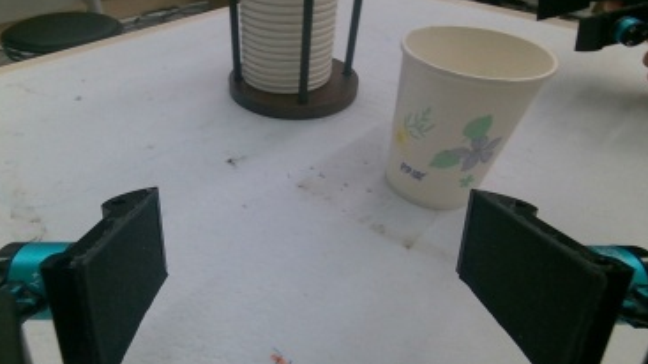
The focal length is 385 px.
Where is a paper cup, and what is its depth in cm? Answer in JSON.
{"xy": [468, 115], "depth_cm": 17.3}
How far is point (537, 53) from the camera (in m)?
0.189
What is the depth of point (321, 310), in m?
0.168
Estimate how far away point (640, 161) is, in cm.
26.0
